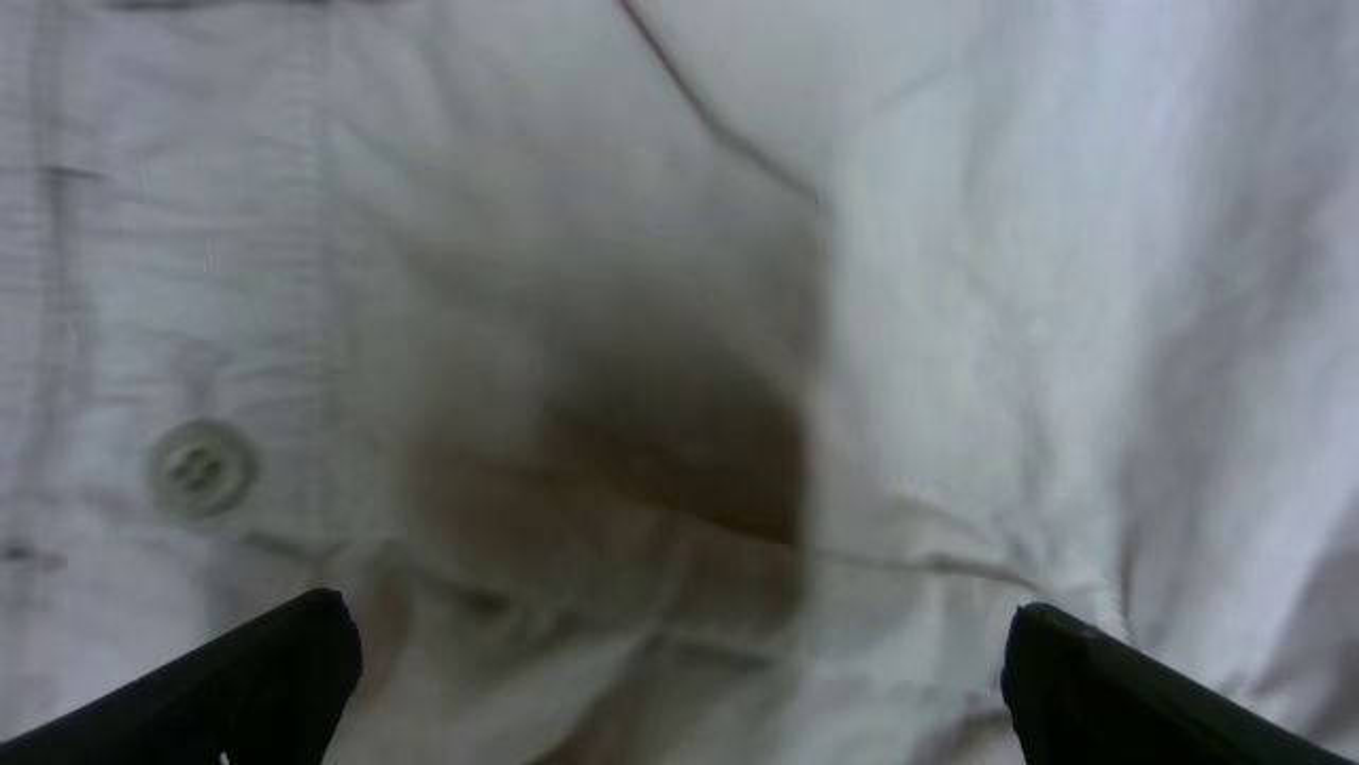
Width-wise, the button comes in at 2 centimeters.
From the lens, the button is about 14 centimeters away.
